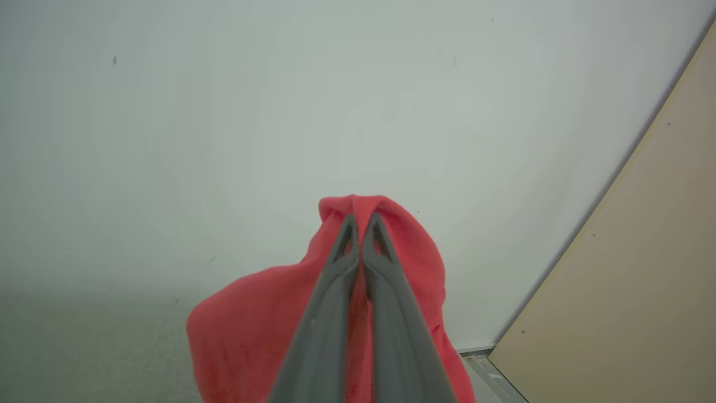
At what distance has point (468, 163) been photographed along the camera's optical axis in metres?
0.65

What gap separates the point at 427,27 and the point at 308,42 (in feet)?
0.70

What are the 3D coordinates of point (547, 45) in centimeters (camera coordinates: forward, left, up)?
(58.1, -41.6, 37.3)

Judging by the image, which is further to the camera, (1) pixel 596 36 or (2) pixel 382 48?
(1) pixel 596 36

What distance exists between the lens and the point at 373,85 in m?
0.47

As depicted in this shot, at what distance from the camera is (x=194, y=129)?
373mm

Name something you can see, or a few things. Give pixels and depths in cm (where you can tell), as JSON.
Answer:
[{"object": "red garment", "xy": [251, 329]}, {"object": "tan board", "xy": [632, 280], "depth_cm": 78.3}]

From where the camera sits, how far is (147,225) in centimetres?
39.0

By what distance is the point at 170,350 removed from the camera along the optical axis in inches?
11.88

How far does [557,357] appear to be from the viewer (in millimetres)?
920

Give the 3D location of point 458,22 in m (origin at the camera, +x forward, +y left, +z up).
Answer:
(0.479, -0.179, 0.345)

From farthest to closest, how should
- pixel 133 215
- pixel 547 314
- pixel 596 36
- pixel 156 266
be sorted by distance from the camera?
pixel 547 314 > pixel 596 36 > pixel 156 266 > pixel 133 215

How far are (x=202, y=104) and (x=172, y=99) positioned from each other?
0.04 metres

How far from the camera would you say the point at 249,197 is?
0.45 m

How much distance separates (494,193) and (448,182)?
0.598 ft

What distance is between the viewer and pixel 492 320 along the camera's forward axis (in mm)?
1042

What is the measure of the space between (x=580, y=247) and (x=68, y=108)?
1.29 m

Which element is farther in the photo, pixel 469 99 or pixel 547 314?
pixel 547 314
